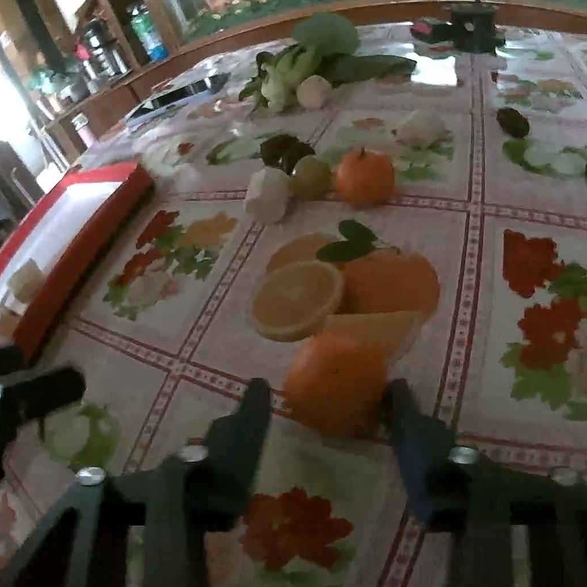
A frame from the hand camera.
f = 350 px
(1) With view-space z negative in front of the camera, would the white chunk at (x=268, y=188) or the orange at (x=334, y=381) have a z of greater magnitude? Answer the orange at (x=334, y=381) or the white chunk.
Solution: The white chunk.
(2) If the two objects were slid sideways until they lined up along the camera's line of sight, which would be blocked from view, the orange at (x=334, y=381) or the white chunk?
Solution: The white chunk.
